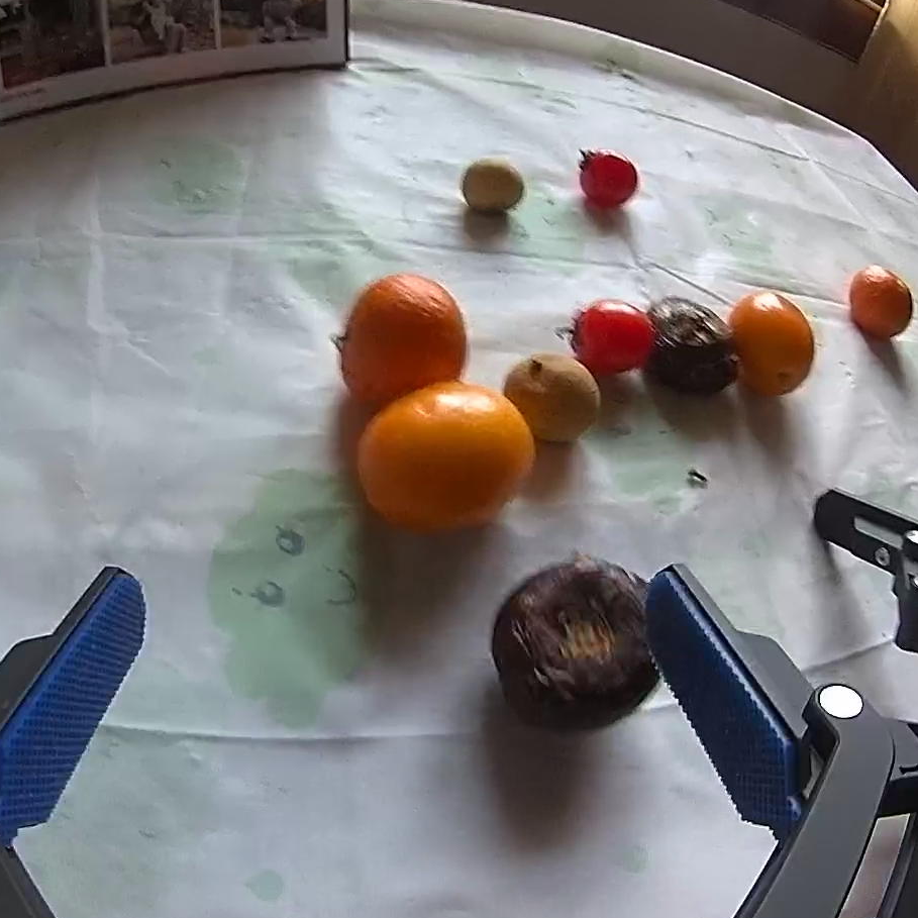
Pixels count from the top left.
A vertical partition drawn in the image halfway between the orange at 444,454 and the dark wrinkled fruit at 691,360 splits the picture in two. Which part holds the dark wrinkled fruit at 691,360: left or right?

Right

Which way must the camera pan, right or left, for the dark wrinkled fruit at 691,360 to arrive at the middle of the frame?

Right

Turn the image upside down: which of the orange at 444,454 or the dark round fruit at 574,660 would now appear lower?

The orange

